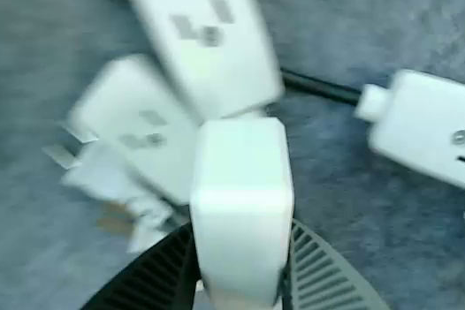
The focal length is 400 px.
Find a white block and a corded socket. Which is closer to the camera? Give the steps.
White block: at (240, 185), depth ≈ 9.6 cm
Corded socket: at (450, 132), depth ≈ 13.0 cm
Compare the depths: 9.6 < 13.0
Closer to the camera: white block
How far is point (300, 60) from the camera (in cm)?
14.7
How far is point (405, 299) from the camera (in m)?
0.183
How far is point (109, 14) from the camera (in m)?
0.147
